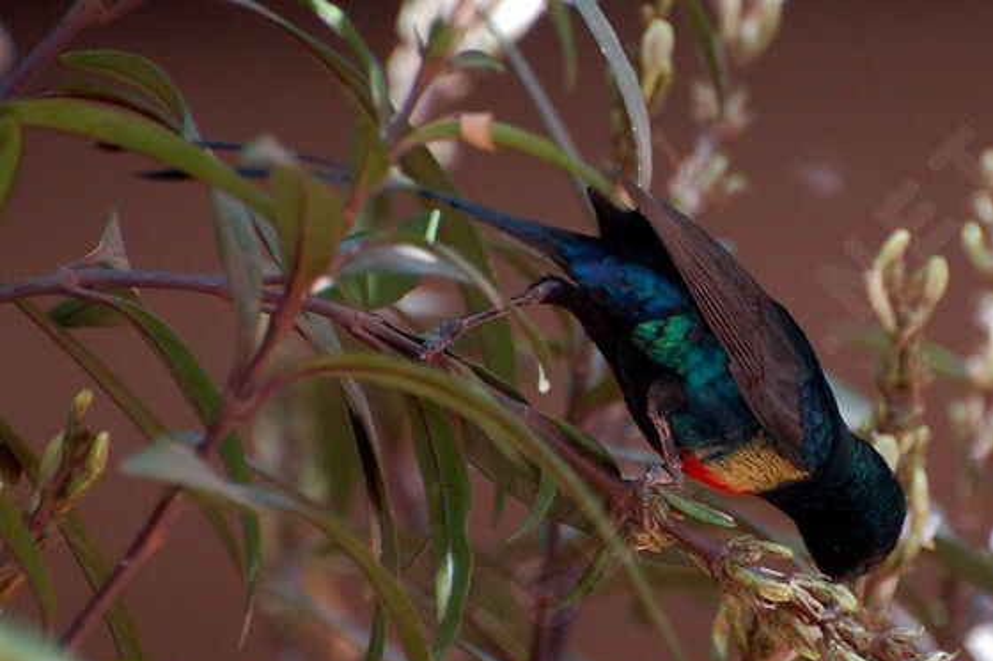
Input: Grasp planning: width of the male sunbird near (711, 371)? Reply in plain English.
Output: The male sunbird near (711, 371) is approximately 2.9cm in width.
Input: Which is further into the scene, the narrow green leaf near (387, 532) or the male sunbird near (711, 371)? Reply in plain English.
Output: Comparing the narrow green leaf near (387, 532) with the male sunbird near (711, 371), the object at greater depth is the male sunbird.
